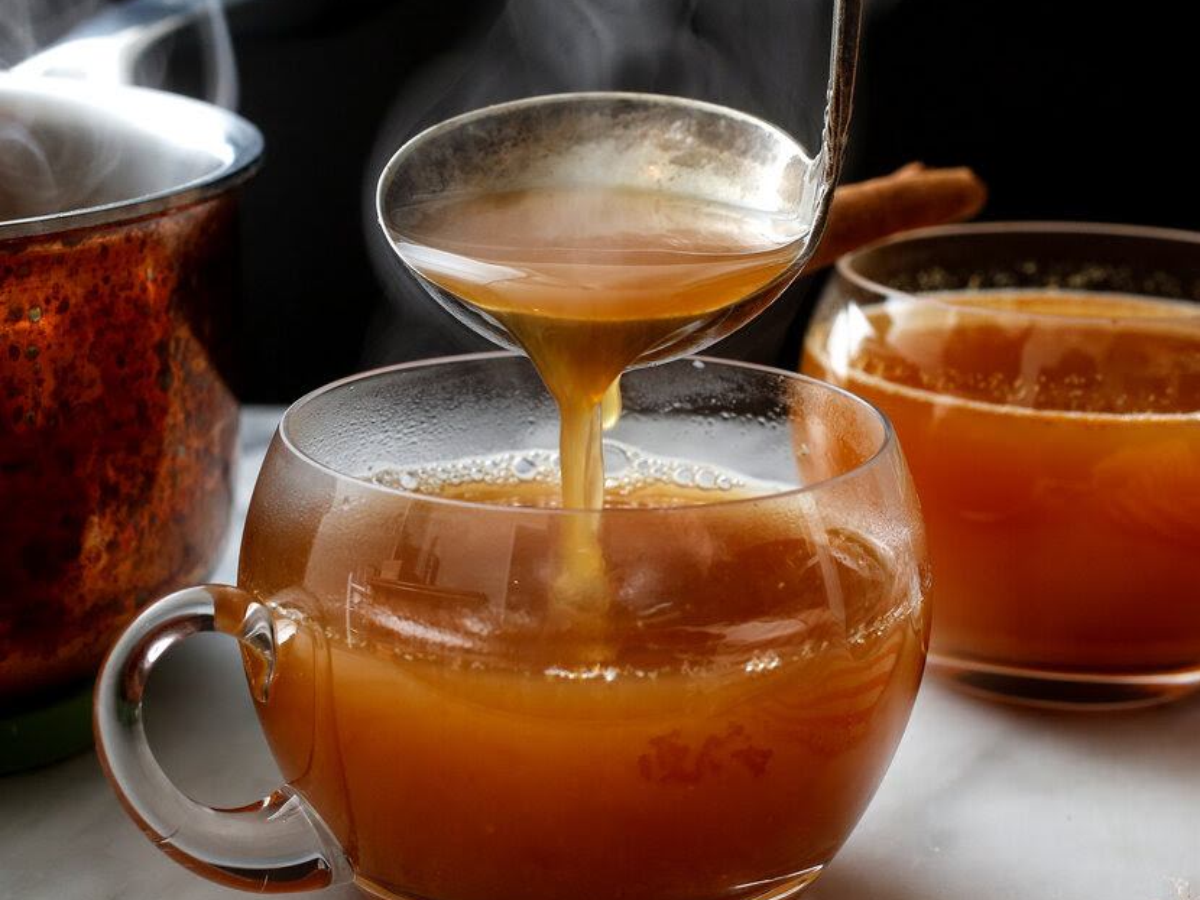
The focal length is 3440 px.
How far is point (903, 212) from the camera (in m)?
0.642
